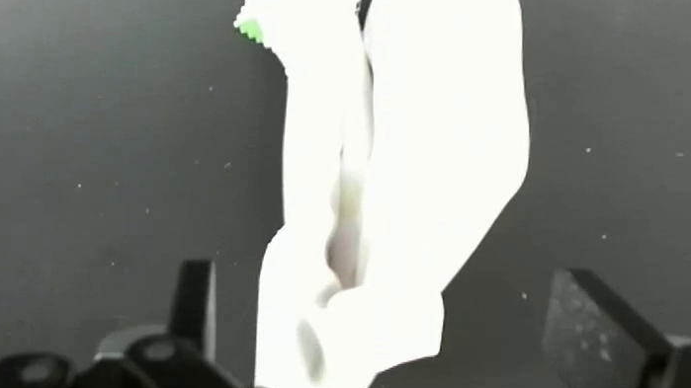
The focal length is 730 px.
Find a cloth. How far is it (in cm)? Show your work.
Location: (447, 104)
Opposite edges: (282, 165), (527, 165)
Span in pixels = 527 − 282 = 245 px
Physical span ≈ 7.7 cm
Depth = focal length × physical span ÷ span in pixels = 730 × 7.7 ÷ 245 = 22.9 cm
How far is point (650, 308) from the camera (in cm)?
26.5
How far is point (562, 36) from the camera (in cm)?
24.7
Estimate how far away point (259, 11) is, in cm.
26.0
